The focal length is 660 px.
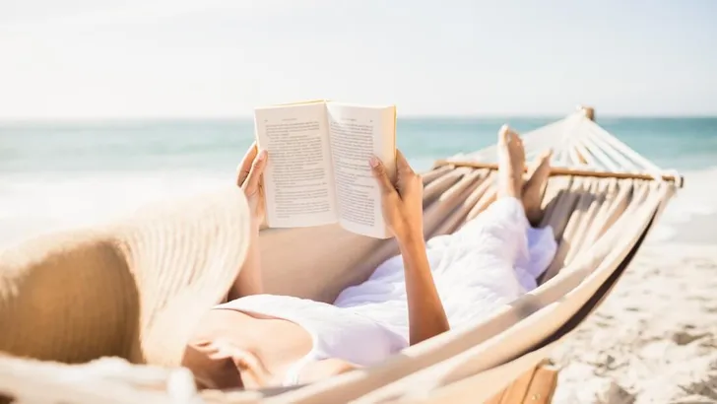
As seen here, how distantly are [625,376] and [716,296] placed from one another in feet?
3.77

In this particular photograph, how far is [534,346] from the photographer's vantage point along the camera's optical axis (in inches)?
33.1

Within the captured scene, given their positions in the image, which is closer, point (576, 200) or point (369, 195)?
point (369, 195)

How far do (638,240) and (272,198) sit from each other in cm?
82

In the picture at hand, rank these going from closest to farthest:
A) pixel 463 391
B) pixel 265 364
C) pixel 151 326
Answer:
pixel 151 326 < pixel 463 391 < pixel 265 364

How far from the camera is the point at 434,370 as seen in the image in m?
0.66

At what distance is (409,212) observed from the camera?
1031 mm

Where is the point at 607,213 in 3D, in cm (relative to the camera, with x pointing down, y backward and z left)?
(3, -174, -66)

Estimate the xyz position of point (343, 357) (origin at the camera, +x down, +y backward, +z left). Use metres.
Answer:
(0.23, -0.99, 0.02)

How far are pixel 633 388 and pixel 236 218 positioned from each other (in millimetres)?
1631

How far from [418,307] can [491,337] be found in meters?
0.28

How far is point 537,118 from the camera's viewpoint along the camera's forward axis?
1172 cm

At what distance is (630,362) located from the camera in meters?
2.07

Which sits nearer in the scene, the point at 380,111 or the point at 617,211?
the point at 380,111

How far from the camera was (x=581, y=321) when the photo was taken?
1.00m

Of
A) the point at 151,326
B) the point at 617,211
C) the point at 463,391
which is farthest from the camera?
the point at 617,211

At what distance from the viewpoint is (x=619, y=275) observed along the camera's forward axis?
4.06ft

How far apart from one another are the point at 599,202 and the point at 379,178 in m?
1.06

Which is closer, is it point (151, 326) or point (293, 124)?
point (151, 326)

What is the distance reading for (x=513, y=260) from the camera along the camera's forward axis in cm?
163

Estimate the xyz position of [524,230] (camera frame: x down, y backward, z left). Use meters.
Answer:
(0.07, -1.72, -0.43)

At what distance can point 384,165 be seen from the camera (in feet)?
3.33

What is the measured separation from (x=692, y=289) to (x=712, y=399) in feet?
4.53
